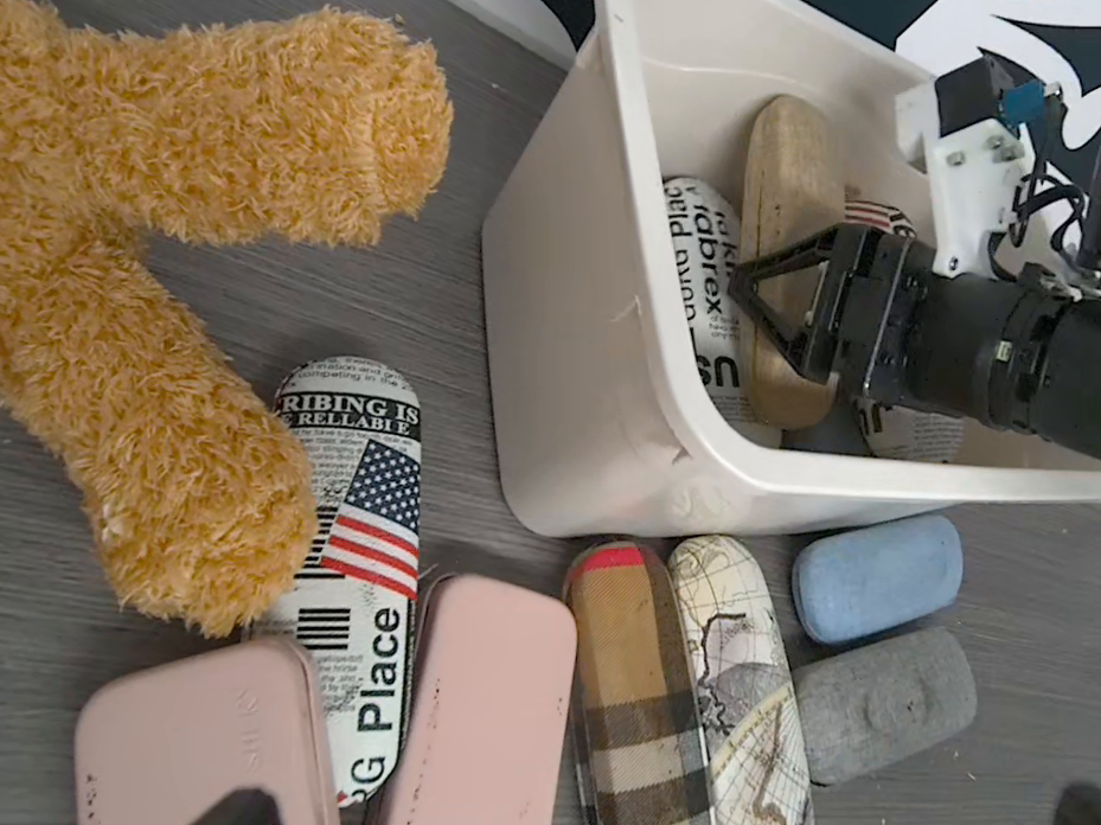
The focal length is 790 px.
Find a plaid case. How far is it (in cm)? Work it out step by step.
Position in the image: (645, 797)
Endpoints: (576, 749), (701, 734)
Span in pixels = sqrt((701 - 576)**2 + (749 - 734)**2) = 126 px
Physical span ~ 5.8 cm
Distance = focal length * physical span / span in pixels = 790 * 5.8 / 126 = 36.4 cm
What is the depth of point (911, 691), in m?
0.461
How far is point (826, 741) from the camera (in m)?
0.417
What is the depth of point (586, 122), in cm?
31.7
